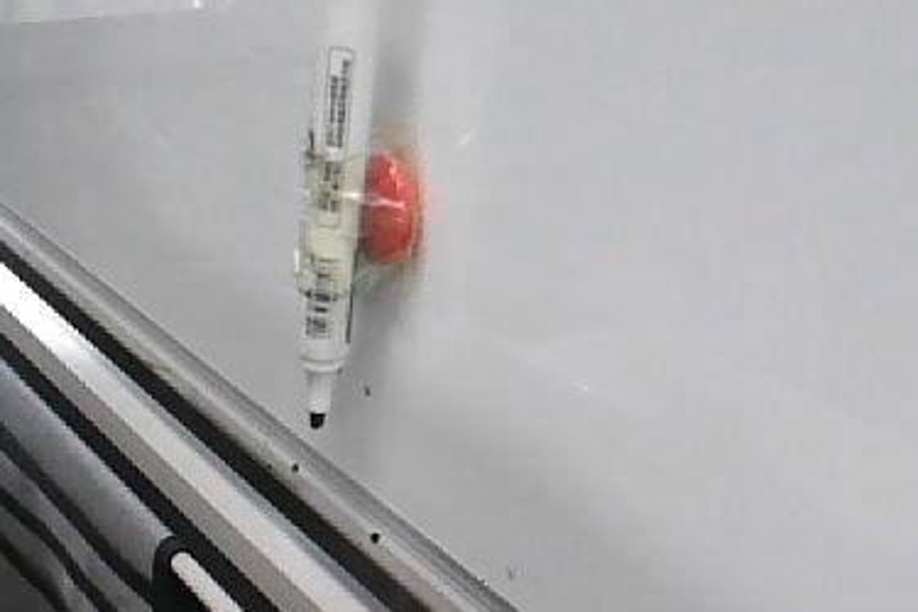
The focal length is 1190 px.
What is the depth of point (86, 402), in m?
0.558
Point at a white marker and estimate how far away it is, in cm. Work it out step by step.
Pixel: (329, 233)
Edges: (303, 165), (364, 171)
Size in pixels = √((364 - 303)² + (171 - 165)²) = 61 px
True size ≈ 1.6 cm
Distance from the camera = focal length × true size / size in pixels = 1190 × 1.6 / 61 = 31.2 cm
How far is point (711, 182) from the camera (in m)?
0.236
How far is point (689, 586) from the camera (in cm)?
26.6
